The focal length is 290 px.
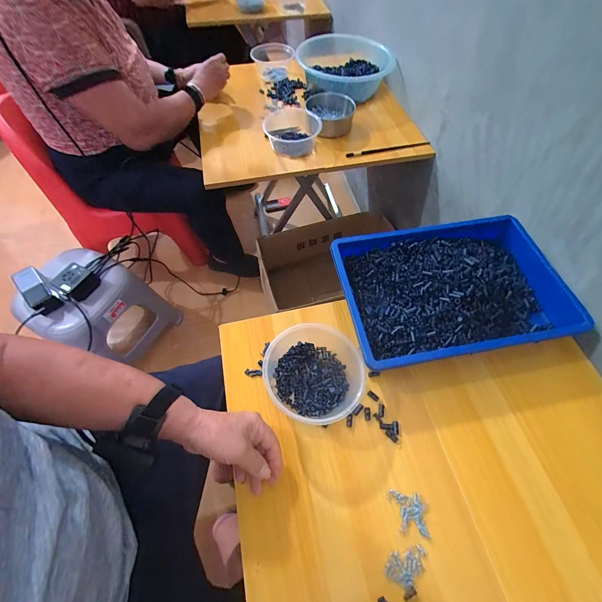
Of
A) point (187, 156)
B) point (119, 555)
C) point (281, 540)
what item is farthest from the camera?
point (187, 156)

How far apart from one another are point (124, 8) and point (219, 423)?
201.7cm

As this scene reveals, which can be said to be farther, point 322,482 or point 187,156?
point 187,156

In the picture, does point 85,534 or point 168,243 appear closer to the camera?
point 85,534

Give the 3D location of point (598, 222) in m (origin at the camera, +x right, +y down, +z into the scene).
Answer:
(0.454, -0.120, 0.448)

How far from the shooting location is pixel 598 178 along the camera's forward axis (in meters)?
0.438

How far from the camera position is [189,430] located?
35.2 cm

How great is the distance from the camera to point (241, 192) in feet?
4.638

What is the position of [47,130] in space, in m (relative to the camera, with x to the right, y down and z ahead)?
(-0.675, -0.454, 0.782)

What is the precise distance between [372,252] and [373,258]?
1.2cm

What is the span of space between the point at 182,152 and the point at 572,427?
1.379 meters

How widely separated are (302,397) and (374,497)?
161 millimetres

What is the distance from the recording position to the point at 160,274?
116.5 centimetres

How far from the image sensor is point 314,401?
1.432 feet

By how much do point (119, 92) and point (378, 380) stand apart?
0.813 m

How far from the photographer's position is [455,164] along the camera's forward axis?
71.9 centimetres

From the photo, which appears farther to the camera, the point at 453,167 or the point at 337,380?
the point at 453,167

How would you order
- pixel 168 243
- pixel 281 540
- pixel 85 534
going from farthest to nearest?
pixel 168 243
pixel 281 540
pixel 85 534

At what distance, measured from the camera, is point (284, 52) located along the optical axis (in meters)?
1.004

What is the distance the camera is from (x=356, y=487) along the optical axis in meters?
0.402

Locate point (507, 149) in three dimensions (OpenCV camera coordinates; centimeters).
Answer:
(41.1, -30.1, 58.5)

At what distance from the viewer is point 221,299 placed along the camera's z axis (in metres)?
1.159

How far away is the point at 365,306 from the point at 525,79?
50.0 centimetres
